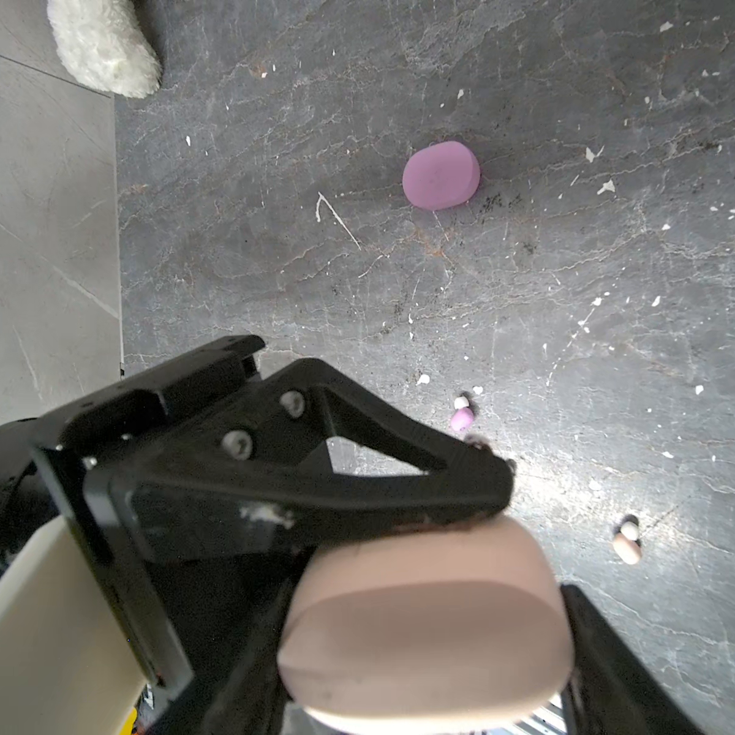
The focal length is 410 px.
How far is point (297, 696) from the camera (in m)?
0.081
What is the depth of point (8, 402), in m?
0.558
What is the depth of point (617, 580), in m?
0.319
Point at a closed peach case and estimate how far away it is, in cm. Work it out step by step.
Pixel: (421, 611)
Opposite edges: (278, 662), (563, 609)
Size in pixels = sqrt((563 - 278)^2 + (662 - 609)^2) = 290 px
True size: about 5.6 cm
Distance from the camera = focal length * true size / size in pixels = 410 * 5.6 / 290 = 7.9 cm
